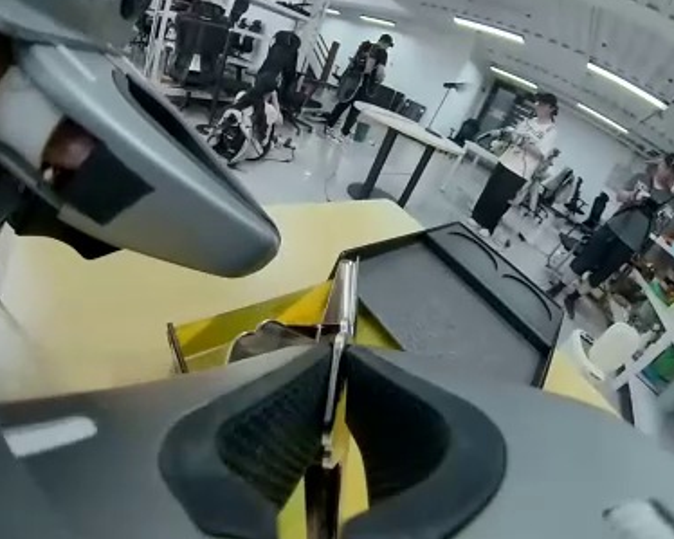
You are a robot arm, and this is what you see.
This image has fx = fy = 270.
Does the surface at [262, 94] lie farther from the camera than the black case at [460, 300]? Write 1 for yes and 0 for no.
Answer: 1
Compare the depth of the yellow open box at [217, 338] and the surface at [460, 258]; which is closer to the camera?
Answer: the yellow open box at [217, 338]
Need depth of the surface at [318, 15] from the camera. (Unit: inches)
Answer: 213 inches
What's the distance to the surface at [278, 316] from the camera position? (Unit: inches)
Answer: 18 inches
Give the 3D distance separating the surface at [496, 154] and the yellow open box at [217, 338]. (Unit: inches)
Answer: 296 inches
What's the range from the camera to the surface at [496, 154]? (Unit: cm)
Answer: 587 centimeters
